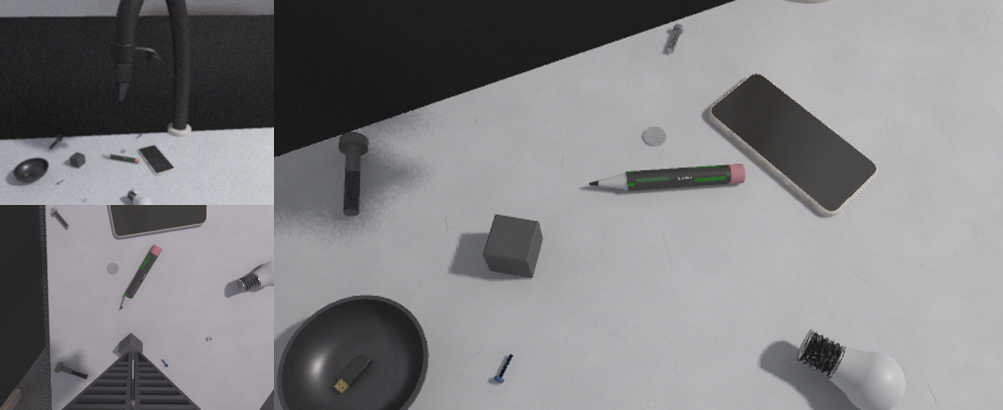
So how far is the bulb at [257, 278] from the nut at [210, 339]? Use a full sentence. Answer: A string stretched from the bulb at [257, 278] to the nut at [210, 339] would measure 5.8 inches.
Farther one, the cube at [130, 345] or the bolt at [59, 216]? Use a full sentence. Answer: Seen from the camera, of the cube at [130, 345] and the bolt at [59, 216] the further one is the cube.
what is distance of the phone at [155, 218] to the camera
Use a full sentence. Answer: The z-distance from the camera to the phone at [155, 218] is 11.1 inches.
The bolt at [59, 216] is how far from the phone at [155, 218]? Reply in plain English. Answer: Straight-line distance, the phone at [155, 218] to the bolt at [59, 216]: 5.7 inches.
